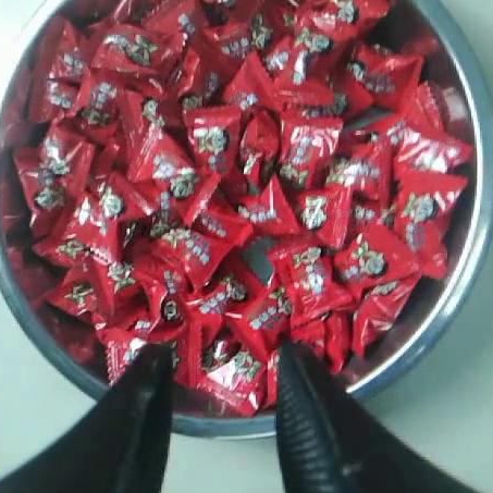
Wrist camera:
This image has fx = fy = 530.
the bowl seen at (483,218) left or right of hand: Right
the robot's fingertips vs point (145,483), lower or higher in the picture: Higher
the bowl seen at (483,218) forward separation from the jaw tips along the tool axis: 9.4 cm
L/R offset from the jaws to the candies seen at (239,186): Right: 0.8 cm
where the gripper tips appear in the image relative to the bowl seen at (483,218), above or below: Below
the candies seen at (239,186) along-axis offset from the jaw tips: 15.6 cm
